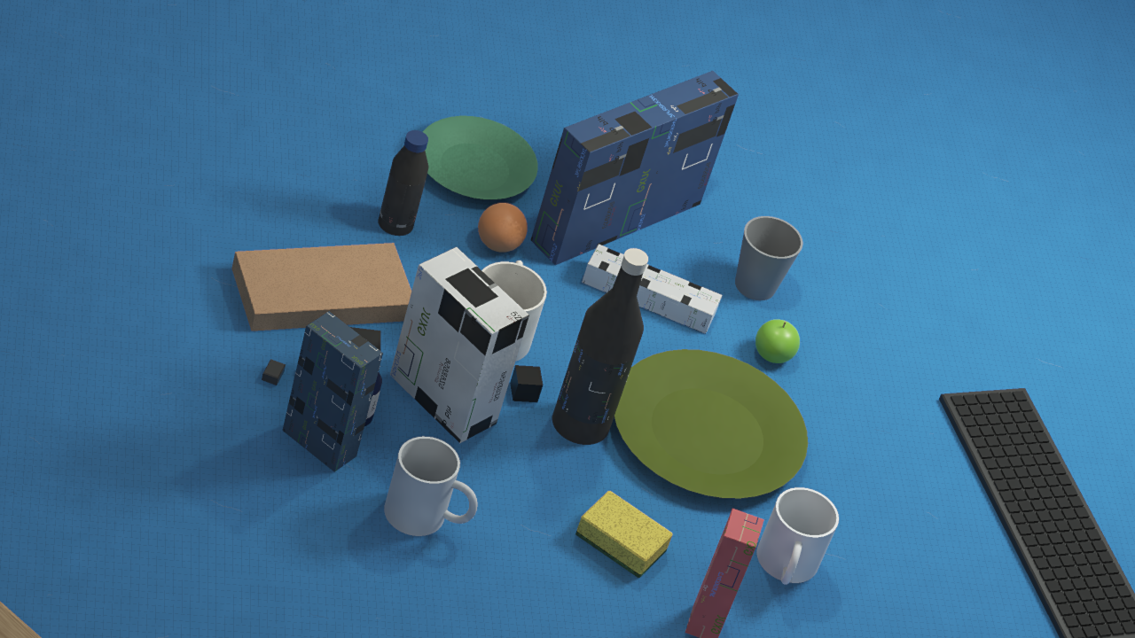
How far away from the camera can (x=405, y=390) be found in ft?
11.74

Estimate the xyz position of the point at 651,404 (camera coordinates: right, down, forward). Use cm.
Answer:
(10.9, 11.2, 365.4)

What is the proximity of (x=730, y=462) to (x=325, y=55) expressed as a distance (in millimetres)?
888

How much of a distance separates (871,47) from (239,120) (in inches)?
40.79

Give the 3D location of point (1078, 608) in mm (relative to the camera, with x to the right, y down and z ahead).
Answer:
(649, 367, 3551)

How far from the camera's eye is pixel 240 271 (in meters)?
3.62

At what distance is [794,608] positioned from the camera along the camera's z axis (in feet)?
11.37

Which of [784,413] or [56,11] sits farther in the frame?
[56,11]

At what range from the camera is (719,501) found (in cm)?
356.6

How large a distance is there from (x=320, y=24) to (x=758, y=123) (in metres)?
0.66

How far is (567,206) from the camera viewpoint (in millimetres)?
3744

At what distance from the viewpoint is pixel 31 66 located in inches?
151.82

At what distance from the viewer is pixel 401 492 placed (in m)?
3.37

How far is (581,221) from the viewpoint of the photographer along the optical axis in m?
3.77

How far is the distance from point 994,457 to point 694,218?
55.6 cm

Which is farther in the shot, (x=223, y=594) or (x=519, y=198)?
(x=519, y=198)

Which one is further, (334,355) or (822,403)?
(822,403)
